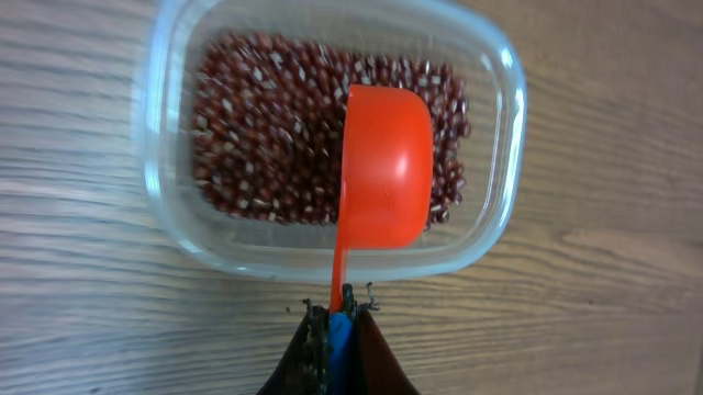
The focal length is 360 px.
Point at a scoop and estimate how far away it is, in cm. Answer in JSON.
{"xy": [387, 149], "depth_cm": 11.3}
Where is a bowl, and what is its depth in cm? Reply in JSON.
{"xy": [433, 29], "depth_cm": 22.8}
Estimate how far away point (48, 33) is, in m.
0.16
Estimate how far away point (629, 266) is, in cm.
32.9
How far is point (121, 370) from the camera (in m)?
0.18
